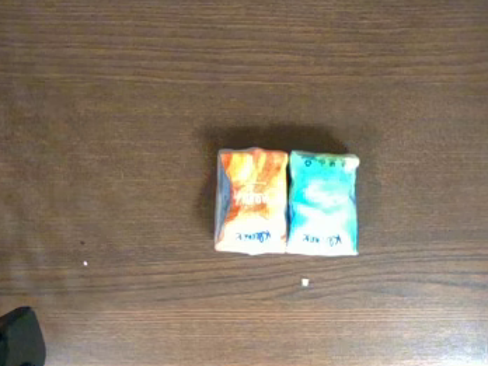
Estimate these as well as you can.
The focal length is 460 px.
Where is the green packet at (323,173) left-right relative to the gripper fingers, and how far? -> Right 3.8 centimeters
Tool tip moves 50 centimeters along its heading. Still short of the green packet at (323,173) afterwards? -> No
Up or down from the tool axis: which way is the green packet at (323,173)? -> Down
